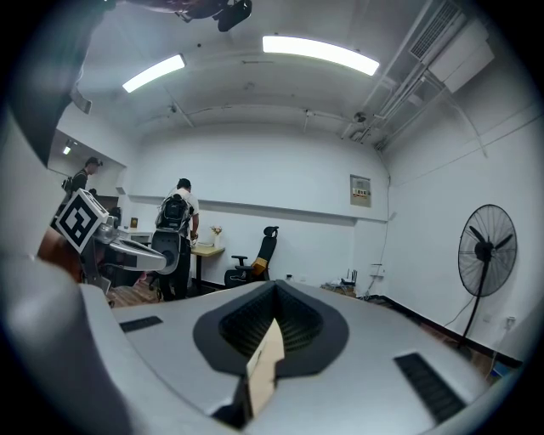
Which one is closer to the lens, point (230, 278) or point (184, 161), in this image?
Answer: It looks like point (230, 278) is nearer.
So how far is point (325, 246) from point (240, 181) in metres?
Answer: Best guess: 1.70 meters.
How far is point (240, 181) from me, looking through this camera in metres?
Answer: The depth is 1.95 meters.
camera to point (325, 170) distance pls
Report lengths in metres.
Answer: About 1.96 meters.
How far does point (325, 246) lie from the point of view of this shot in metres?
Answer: Roughly 1.94 meters.
